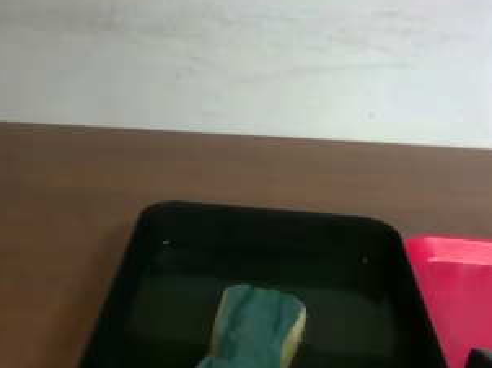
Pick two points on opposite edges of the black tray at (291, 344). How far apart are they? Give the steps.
Real span ≈ 19.2 cm
Edge pixels: (90, 344), (437, 344)
Span in the image = 437 − 90 = 347 px
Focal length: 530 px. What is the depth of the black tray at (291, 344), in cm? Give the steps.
Depth = focal length × real span / span in the image = 530 × 19.2 / 347 = 29.3 cm
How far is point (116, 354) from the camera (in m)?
0.316
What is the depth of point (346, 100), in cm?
60.8
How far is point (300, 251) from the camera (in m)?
0.403
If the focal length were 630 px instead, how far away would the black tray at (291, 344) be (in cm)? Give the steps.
Depth = focal length × real span / span in the image = 630 × 19.2 / 347 = 34.9 cm
